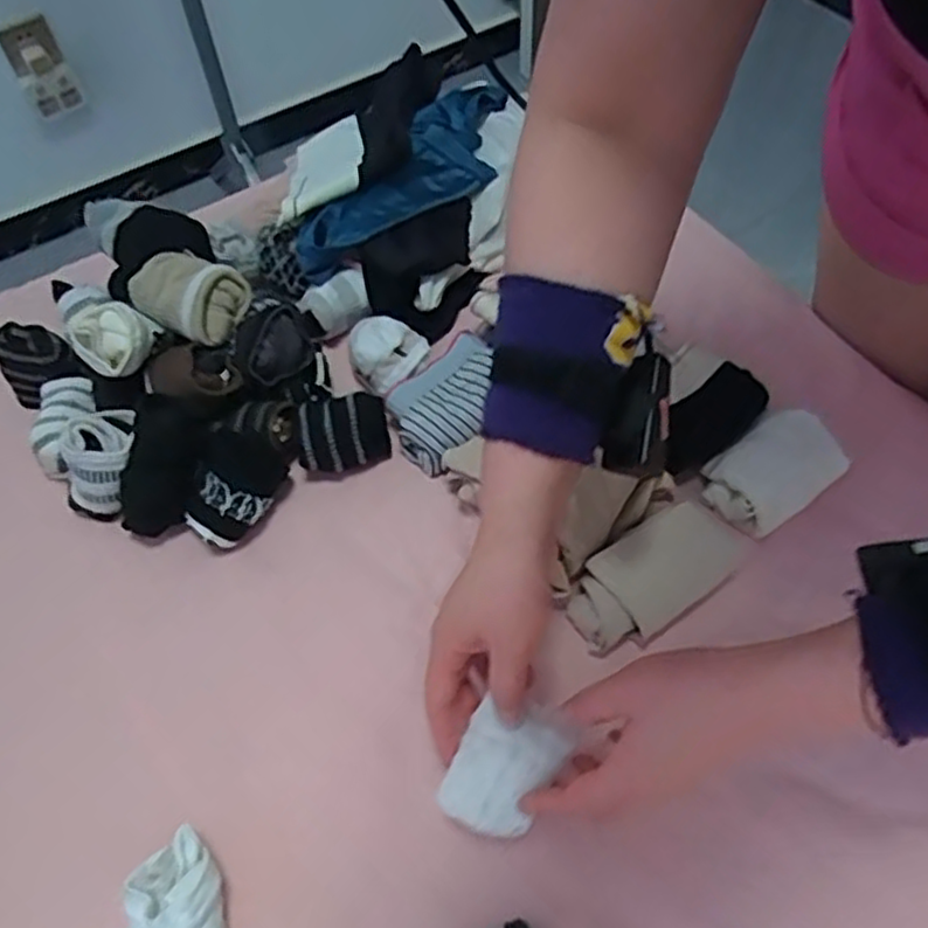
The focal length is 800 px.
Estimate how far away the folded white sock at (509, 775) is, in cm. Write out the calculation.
Opposite edges: (544, 710), (472, 832)
Physical size ≈ 8.4 cm
Size in pixels = √((544 − 472)² + (832 − 710)²) = 142 px
Depth = focal length × physical size / size in pixels = 800 × 8.4 / 142 = 47.3 cm
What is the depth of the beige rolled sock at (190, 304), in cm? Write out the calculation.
Opposite edges: (137, 271), (240, 321)
Physical size ≈ 9.0 cm
Size in pixels = √((240 − 137)² + (321 − 271)²) = 114 px
Depth = focal length × physical size / size in pixels = 800 × 9.0 / 114 = 63.2 cm
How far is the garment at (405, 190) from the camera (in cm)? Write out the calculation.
Opposite edges: (295, 251), (506, 101)
Physical size ≈ 24.1 cm
Size in pixels = √((506 − 295)² + (251 − 101)²) = 259 px
Depth = focal length × physical size / size in pixels = 800 × 24.1 / 259 = 74.4 cm
